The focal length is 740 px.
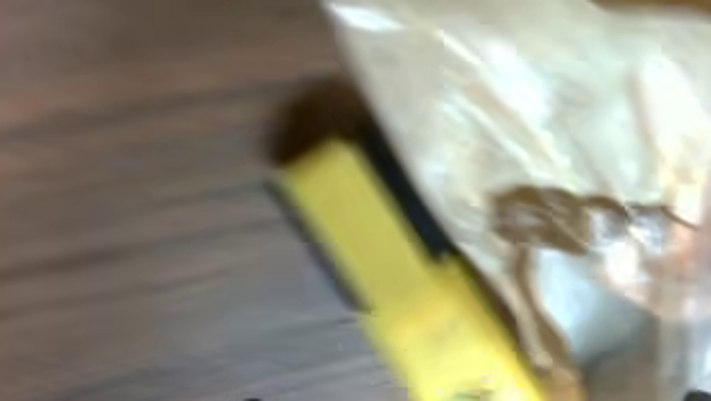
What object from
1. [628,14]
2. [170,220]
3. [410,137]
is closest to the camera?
[628,14]

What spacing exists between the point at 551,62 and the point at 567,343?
73 millimetres

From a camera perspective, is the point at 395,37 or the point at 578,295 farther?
the point at 578,295

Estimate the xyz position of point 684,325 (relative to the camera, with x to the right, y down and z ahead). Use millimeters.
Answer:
(72, 27, 153)

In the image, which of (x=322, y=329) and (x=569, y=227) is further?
(x=322, y=329)

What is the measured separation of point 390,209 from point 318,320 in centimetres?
4.6

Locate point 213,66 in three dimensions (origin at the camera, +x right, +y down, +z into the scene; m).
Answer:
(-0.028, -0.027, 0.152)

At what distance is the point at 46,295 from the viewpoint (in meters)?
0.170

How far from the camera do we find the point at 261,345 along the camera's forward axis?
0.182 meters

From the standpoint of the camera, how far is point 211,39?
15.0 centimetres

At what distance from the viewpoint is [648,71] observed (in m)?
0.121

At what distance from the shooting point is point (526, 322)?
0.549 feet

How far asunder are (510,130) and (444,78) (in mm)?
17

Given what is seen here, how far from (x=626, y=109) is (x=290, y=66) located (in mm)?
68

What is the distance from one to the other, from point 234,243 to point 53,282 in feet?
0.129

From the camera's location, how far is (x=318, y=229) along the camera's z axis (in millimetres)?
149

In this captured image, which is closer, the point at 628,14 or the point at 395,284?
the point at 628,14

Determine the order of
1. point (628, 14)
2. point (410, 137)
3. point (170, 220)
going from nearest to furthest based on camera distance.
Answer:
point (628, 14) → point (410, 137) → point (170, 220)

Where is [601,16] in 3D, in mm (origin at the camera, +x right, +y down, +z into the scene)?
(40, -30, 115)

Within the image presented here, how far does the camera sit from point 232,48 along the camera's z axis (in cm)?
15.1

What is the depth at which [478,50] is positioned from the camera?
12.7cm

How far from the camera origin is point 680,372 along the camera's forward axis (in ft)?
0.520

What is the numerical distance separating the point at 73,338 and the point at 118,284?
0.058 ft
